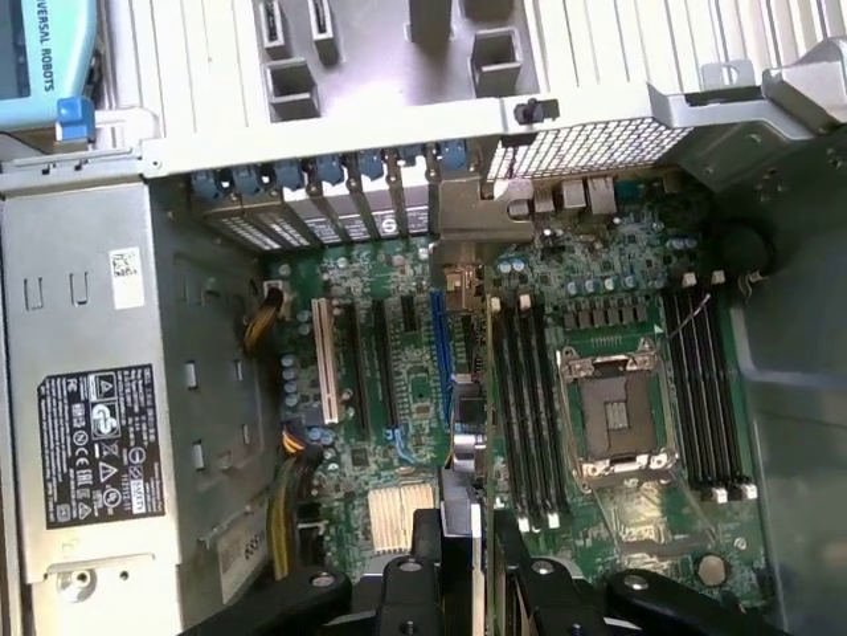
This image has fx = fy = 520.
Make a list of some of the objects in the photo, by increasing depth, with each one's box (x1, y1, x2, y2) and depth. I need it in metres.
beige heatsink: [368, 482, 434, 554], 0.355 m
silver CPU socket: [557, 338, 679, 492], 0.362 m
gray fixture plate: [263, 0, 539, 117], 0.401 m

